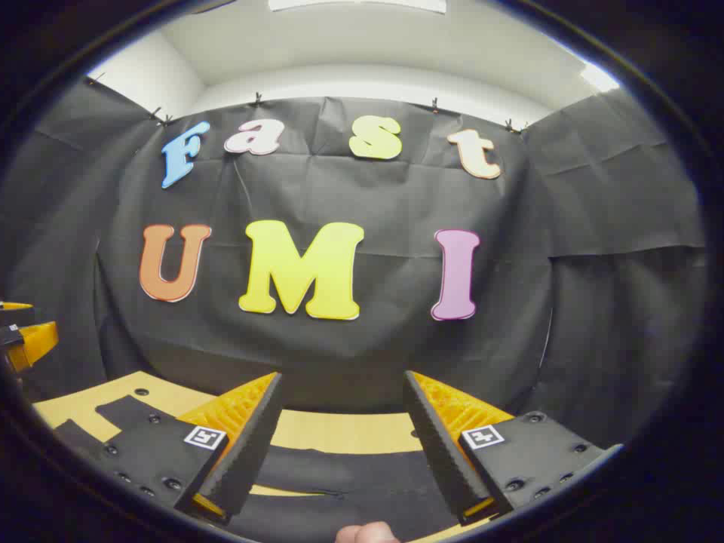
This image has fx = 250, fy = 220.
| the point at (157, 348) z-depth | 60 cm |
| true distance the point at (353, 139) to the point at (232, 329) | 88 cm |
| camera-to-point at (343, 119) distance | 82 cm |
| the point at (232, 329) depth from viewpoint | 65 cm |
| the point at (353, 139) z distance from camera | 81 cm |
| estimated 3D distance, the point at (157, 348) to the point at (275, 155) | 92 cm |
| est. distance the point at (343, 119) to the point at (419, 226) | 61 cm |
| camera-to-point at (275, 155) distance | 75 cm |
